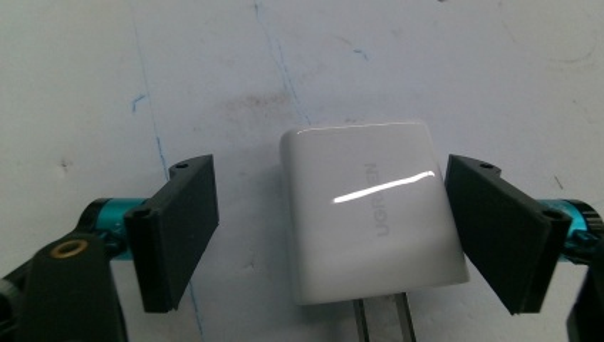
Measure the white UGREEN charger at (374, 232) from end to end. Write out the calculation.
Actual size ~ 4.6 cm
Endpoints: (362, 125), (381, 293)
Size in the image = sqrt((381 - 362)**2 + (293 - 125)**2) = 169 px
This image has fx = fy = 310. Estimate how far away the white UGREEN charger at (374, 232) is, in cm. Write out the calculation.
Distance from the camera = focal length * actual size / size in the image = 310 * 4.6 / 169 = 8.4 cm
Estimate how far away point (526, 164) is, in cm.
12.4
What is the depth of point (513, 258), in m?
0.066
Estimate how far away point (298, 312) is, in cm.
9.7
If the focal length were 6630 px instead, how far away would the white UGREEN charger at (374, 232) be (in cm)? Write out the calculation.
Distance from the camera = focal length * actual size / size in the image = 6630 * 4.6 / 169 = 180.5 cm
